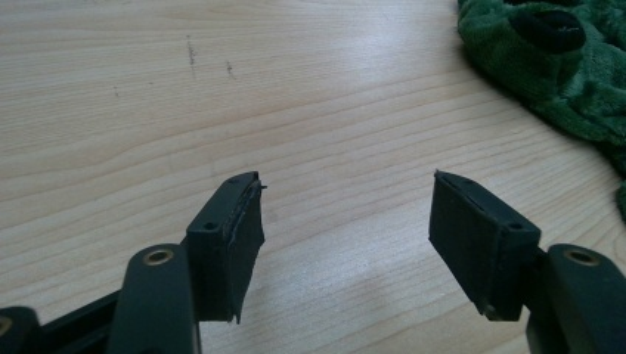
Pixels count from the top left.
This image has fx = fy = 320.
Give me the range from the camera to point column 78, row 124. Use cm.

16.5 centimetres.

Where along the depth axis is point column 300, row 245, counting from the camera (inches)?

5.5 inches.

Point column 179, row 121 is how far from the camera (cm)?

17.1 centimetres.

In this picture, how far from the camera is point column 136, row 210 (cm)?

14.3 centimetres.

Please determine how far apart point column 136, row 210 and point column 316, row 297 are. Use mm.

89 millimetres.

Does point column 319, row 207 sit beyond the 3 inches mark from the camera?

Yes.

